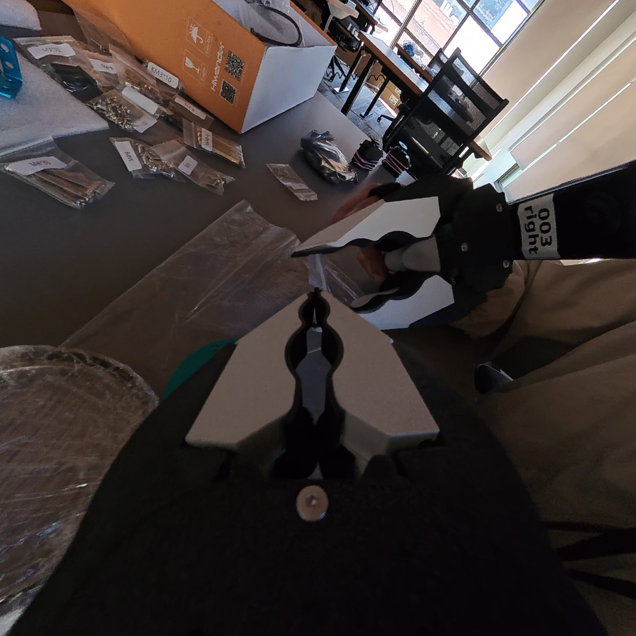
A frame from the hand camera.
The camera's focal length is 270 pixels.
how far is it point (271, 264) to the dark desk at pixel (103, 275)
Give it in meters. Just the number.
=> 0.119
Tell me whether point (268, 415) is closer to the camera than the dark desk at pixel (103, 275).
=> Yes
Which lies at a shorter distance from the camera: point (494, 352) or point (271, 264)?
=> point (271, 264)
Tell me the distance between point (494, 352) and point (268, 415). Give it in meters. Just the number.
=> 0.400
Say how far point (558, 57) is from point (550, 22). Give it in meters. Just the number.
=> 0.465
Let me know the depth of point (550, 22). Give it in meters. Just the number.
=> 3.889
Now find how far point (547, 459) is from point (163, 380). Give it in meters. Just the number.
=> 0.339
